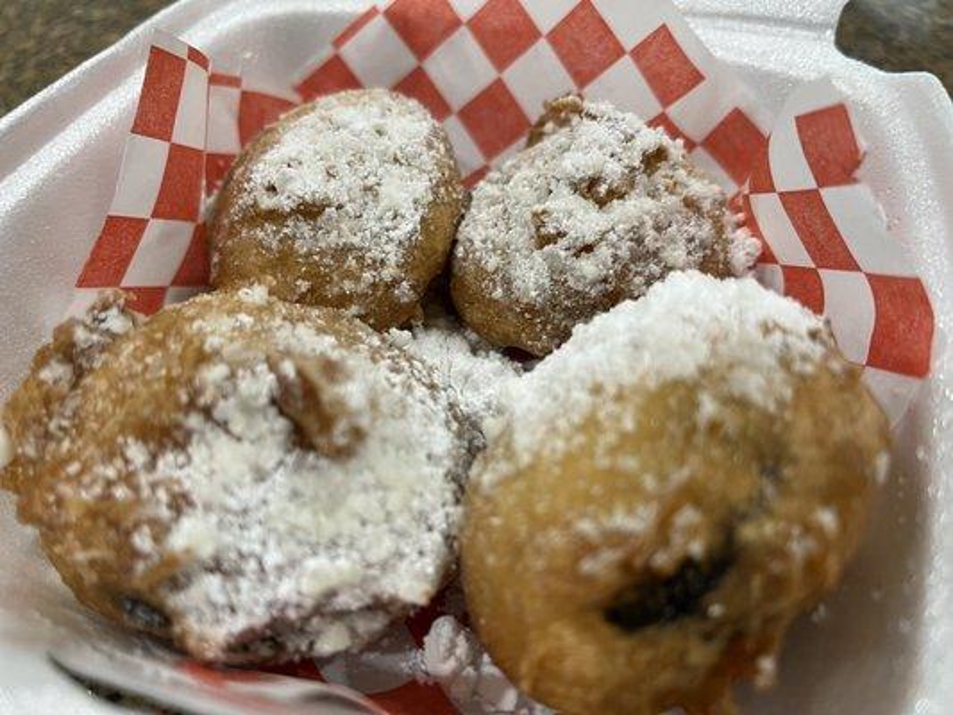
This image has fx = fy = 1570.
[request] Depth reading at the fried dough ball located at [587, 226] in cm? Round it.
[reply] 30
[request] Depth reading at the point at [95, 269] in cm? Round it.
[reply] 31
[request] Depth reading at the point at [653, 109] in cm? Round it.
[reply] 34
[request] Depth reading at the point at [317, 129] in cm? Round it.
[reply] 31
[request] Depth reading at the point at [356, 220] in cm? Round it.
[reply] 30
[request] Please compute the straight-line distance between the fried dough ball located at [587, 226] and the point at [356, 220]. In cm, please. Round it.
[reply] 4
[request] Please determine how far apart the point at [317, 129] and the point at [95, 269] are. In cm, please. Round it.
[reply] 5
